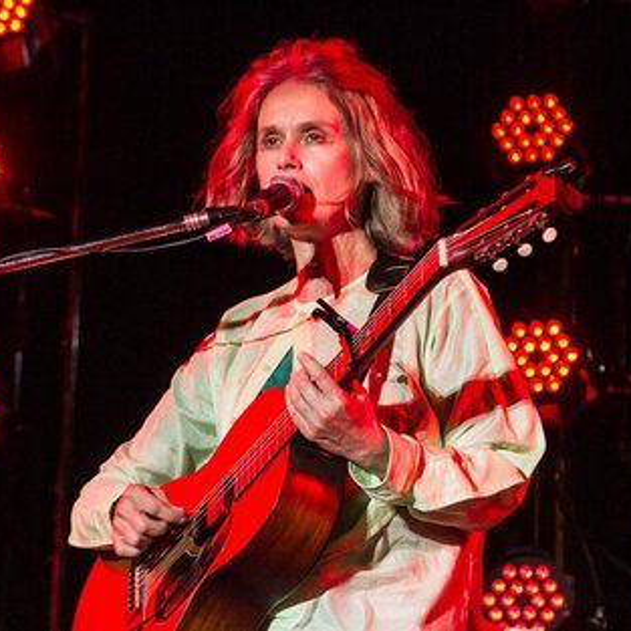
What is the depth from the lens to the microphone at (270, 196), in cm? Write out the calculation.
Opposite edges: (257, 218), (297, 180)
Physical span across the view ≈ 12.2 cm
Span in the image = √((297 − 257)² + (218 − 180)²) = 55 px
Focal length ≈ 2920 px
Distance = focal length × physical span ÷ span in the image = 2920 × 12.2 ÷ 55 = 647.7 cm
